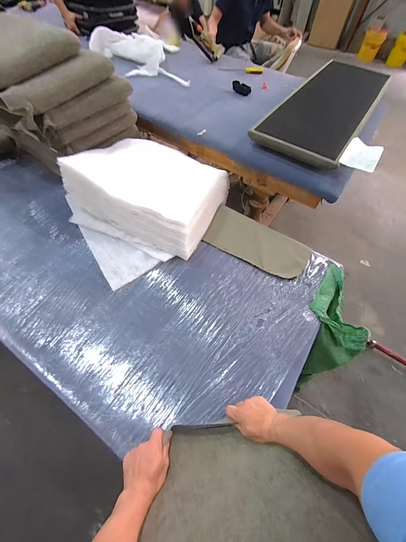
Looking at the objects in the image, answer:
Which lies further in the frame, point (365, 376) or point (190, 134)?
point (365, 376)

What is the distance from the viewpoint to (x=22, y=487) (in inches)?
40.53

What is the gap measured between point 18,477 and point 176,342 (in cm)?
109.4

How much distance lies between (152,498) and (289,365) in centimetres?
45.8

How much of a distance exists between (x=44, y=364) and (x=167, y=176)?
774mm

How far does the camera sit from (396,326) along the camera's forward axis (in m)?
1.474

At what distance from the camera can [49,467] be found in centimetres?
108.6

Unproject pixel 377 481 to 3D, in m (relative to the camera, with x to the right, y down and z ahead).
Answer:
(0.186, 0.223, 0.246)

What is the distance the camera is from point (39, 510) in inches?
39.48

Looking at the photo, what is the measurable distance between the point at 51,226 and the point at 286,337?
3.146 ft

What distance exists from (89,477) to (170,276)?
3.805ft

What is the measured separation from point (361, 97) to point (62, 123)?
1.434 metres

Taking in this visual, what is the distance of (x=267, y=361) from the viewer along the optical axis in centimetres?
68.6

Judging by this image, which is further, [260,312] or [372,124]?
[372,124]

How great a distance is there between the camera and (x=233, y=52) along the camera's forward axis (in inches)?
70.10

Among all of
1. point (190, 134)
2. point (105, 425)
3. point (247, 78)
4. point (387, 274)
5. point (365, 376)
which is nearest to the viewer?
point (105, 425)

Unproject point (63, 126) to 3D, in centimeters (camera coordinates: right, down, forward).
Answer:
(-50.8, -52.5, 84.2)

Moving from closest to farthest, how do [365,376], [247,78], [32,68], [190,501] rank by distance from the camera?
[190,501]
[32,68]
[365,376]
[247,78]

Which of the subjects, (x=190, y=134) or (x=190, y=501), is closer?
(x=190, y=501)

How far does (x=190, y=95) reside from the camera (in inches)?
50.68

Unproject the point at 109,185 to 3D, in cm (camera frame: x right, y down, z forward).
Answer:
(-33.3, -30.5, 82.1)

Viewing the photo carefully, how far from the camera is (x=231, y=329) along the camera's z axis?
2.404 ft

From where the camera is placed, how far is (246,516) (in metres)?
0.365
